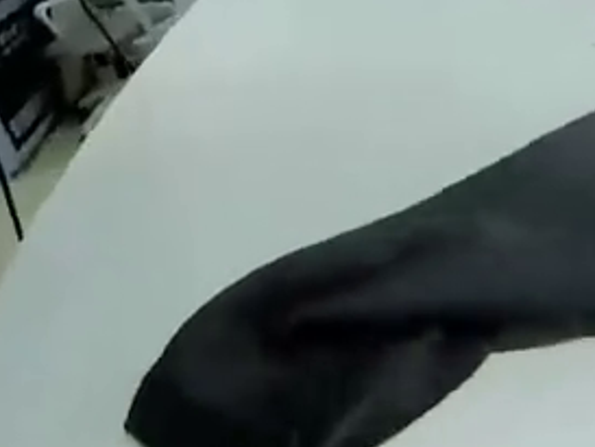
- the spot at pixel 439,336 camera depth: 152mm.
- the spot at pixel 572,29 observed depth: 406mm.
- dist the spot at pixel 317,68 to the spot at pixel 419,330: 247mm.
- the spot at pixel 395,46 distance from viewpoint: 366mm.
